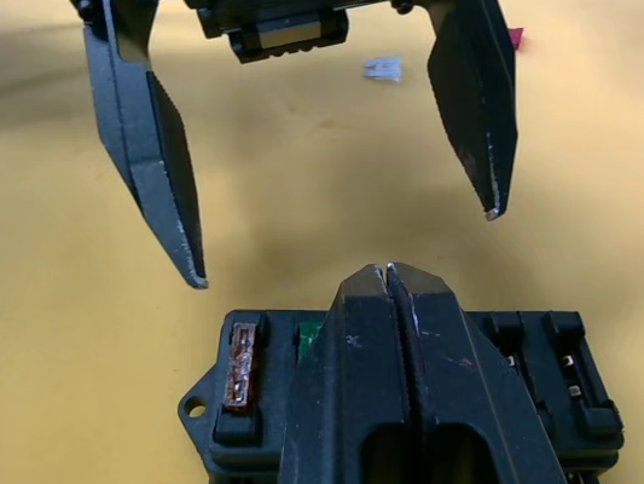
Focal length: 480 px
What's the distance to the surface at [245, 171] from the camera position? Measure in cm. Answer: About 17.3 cm
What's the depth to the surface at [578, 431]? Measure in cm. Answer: About 10.0 cm
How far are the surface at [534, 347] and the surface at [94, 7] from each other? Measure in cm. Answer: About 13.3 cm
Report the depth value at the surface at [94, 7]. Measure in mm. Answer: About 113 mm
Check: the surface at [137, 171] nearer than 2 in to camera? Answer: No
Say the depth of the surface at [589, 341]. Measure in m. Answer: About 0.135 m
